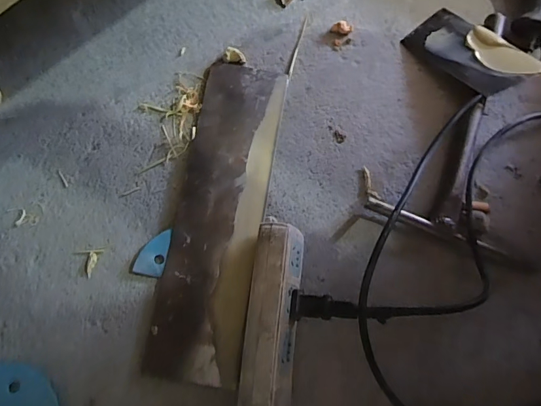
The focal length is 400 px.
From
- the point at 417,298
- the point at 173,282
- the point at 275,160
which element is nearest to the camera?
the point at 417,298

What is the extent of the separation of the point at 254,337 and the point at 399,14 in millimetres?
414

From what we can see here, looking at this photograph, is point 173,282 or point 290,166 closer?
point 173,282

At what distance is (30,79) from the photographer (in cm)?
45.2

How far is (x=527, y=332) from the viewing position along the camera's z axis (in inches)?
15.29

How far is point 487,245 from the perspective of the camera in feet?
1.330

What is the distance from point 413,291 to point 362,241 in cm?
7.3

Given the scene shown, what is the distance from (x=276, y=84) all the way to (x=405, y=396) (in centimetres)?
33.9

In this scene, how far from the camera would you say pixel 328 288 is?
0.401 m

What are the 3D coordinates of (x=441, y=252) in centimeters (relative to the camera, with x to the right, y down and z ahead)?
(17.9, 5.1, 42.2)

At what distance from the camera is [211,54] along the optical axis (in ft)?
1.545

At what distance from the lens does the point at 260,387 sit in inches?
13.35

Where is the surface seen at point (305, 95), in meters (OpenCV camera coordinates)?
(0.040, -0.123, 0.463)

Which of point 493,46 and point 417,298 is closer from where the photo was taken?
point 417,298

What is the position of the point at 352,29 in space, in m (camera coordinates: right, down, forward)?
(0.098, -0.208, 0.486)

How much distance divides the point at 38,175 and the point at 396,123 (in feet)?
1.286

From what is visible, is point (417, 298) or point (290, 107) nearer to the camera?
point (417, 298)

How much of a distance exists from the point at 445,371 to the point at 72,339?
0.352 meters

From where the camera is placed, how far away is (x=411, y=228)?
1.348 ft

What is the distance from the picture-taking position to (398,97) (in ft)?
1.524

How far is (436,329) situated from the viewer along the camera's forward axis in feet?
1.306

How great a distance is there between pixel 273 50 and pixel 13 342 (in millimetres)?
409

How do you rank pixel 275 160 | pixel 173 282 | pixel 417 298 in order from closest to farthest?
1. pixel 417 298
2. pixel 173 282
3. pixel 275 160
